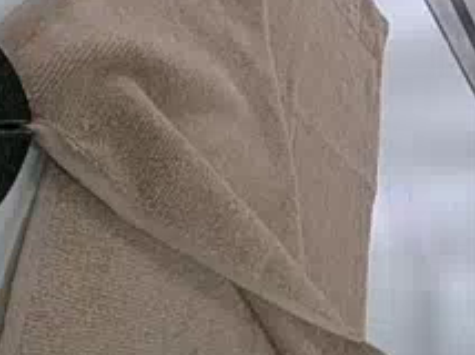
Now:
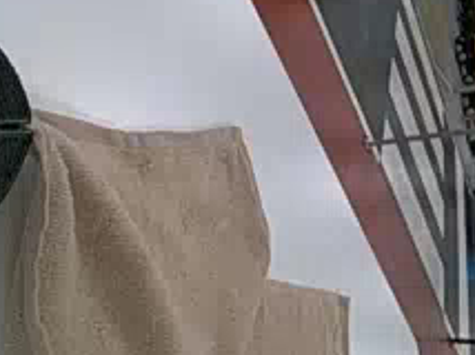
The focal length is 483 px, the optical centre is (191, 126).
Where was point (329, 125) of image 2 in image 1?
out of view
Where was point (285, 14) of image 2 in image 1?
out of view
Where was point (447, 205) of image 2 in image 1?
out of view
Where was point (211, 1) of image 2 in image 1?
out of view
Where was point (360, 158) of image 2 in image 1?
out of view
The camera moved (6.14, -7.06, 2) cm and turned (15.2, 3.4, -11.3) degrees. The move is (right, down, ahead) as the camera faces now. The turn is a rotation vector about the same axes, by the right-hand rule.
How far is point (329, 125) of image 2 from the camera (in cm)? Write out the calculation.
Match in image 1: out of view, so can't triangulate
Depth by eye: about 308.4 cm
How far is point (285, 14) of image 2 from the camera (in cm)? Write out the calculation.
Match in image 1: out of view, so can't triangulate
Depth by eye: about 278.5 cm
